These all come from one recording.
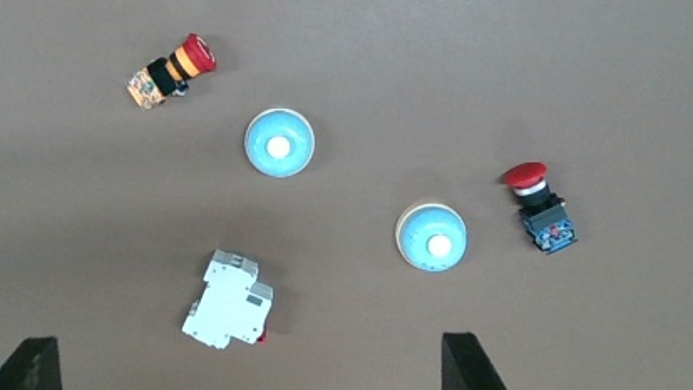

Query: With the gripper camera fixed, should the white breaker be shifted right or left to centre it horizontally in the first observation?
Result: Right
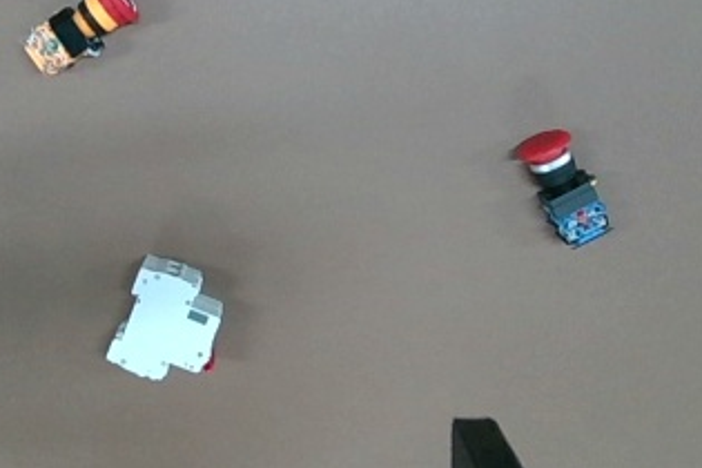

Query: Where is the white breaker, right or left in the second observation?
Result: Left
